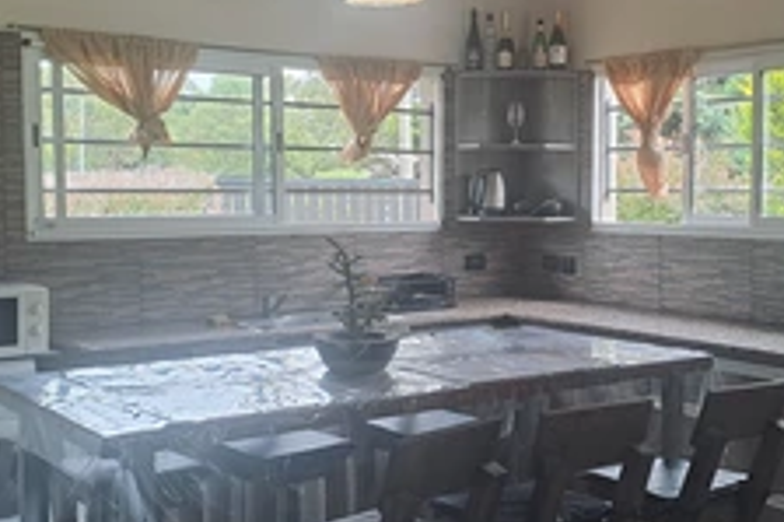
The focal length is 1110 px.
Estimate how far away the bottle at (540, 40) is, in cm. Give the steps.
Opposite edges: (539, 18), (540, 69)
True size ≈ 25.8 cm
Apparent size = √((540 - 539)² + (69 - 18)²) = 51 px
Depth = focal length · true size / apparent size = 1110 · 25.8 / 51 = 561.5 cm
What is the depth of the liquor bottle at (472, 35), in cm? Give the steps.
Opposite edges: (473, 8), (473, 70)
True size ≈ 31.0 cm
Apparent size = 70 - 8 = 62 px
Depth = focal length · true size / apparent size = 1110 · 31.0 / 62 = 555.0 cm
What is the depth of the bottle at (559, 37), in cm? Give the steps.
Opposite edges: (557, 13), (558, 67)
True size ≈ 27.5 cm
Apparent size = √((558 - 557)² + (67 - 13)²) = 54 px
Depth = focal length · true size / apparent size = 1110 · 27.5 / 54 = 565.3 cm
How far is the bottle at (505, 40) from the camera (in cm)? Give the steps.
Opposite edges: (504, 11), (504, 70)
True size ≈ 29.9 cm
Apparent size = 70 - 11 = 59 px
Depth = focal length · true size / apparent size = 1110 · 29.9 / 59 = 562.5 cm
